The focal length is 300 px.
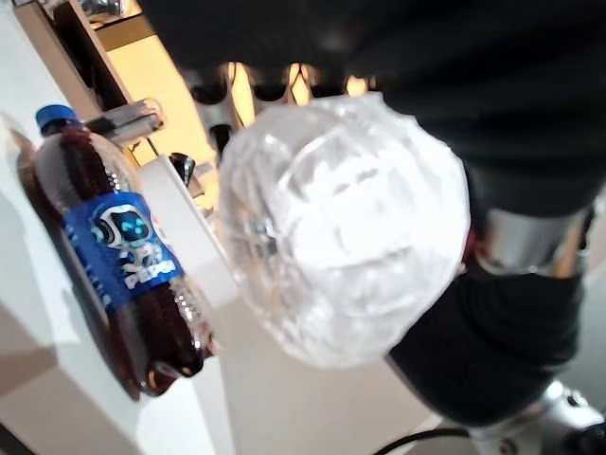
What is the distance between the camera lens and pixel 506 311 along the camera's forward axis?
0.419ft

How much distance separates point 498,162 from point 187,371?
222 millimetres

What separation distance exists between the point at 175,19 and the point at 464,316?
14.9 centimetres

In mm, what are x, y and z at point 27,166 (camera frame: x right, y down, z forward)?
(-227, -63, 239)

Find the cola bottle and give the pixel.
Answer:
(114,276)

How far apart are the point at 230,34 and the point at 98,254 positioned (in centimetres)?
20.6

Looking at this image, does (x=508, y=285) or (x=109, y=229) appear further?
(x=109, y=229)

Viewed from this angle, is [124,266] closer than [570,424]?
No

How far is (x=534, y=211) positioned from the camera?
0.253ft

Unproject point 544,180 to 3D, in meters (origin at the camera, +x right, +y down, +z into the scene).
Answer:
(0.053, -0.014, 0.066)

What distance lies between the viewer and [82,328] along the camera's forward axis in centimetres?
19.5

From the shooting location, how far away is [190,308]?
0.232 metres

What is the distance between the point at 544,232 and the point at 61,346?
22.8 centimetres

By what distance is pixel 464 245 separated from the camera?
3.70 inches

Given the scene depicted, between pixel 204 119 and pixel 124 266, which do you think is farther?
pixel 124 266

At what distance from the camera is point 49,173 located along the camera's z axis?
22.0 cm

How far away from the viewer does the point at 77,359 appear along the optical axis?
0.173 meters

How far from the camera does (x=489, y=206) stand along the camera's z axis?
0.083 meters
